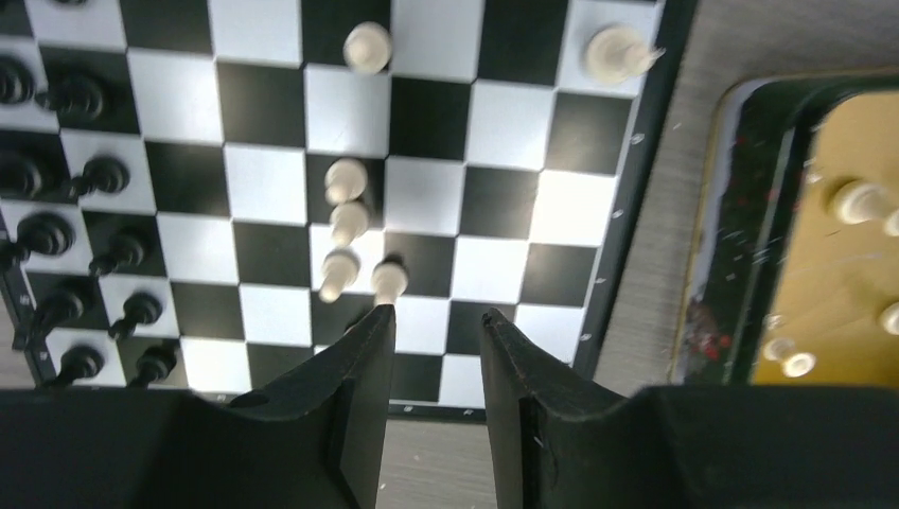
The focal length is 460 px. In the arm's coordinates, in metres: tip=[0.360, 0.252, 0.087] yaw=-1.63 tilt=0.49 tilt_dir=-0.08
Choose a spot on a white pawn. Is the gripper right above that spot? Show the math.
White pawn: at (351, 212)
Where the gripper would land: (434, 253)
Offset right in the image ≈ -0.034 m
Offset up in the image ≈ 0.020 m
Image right, in the arm's axes = (cos(yaw), sin(yaw)) = (cos(-1.63), sin(-1.63)) = (-0.059, -0.998)
Image up, in the arm's axes = (-sin(yaw), cos(yaw)) = (0.998, -0.059)
Move = offset right × image right + offset up × image up = -0.034 × (-0.059, -0.998) + 0.020 × (0.998, -0.059) = (0.022, 0.033) m
New position = tip + move = (0.360, 0.252) + (0.022, 0.033) = (0.382, 0.285) m
Length of the move = √(0.022² + 0.033²) = 0.040 m
Lined up (within 0.02 m)? 0.040 ≥ 0.02, so no
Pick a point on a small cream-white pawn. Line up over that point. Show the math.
Small cream-white pawn: at (797, 361)
Where the gripper would land: (434, 253)
Offset right in the image ≈ 0.159 m
Offset up in the image ≈ -0.044 m
Image right, in the arm's axes = (cos(yaw), sin(yaw)) = (cos(-1.63), sin(-1.63)) = (-0.059, -0.998)
Image up, in the arm's axes = (-sin(yaw), cos(yaw)) = (0.998, -0.059)
Move = offset right × image right + offset up × image up = 0.159 × (-0.059, -0.998) + (-0.044) × (0.998, -0.059) = (-0.053, -0.156) m
New position = tip + move = (0.360, 0.252) + (-0.053, -0.156) = (0.307, 0.096) m
Length of the move = √((-0.053)² + (-0.156)²) = 0.165 m
Lined up to begin with (within 0.02 m)? 0.165 ≥ 0.02, so no
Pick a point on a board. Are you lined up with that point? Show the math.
Board: at (504, 147)
Where the gripper would land: (434, 253)
Offset right in the image ≈ 0.027 m
Offset up in the image ≈ 0.046 m
Image right, in the arm's axes = (cos(yaw), sin(yaw)) = (cos(-1.63), sin(-1.63)) = (-0.059, -0.998)
Image up, in the arm's axes = (-sin(yaw), cos(yaw)) = (0.998, -0.059)
Move = offset right × image right + offset up × image up = 0.027 × (-0.059, -0.998) + 0.046 × (0.998, -0.059) = (0.044, -0.030) m
New position = tip + move = (0.360, 0.252) + (0.044, -0.030) = (0.404, 0.222) m
Length of the move = √(0.044² + (-0.030)²) = 0.053 m
Lined up (within 0.02 m)? 0.053 ≥ 0.02, so no
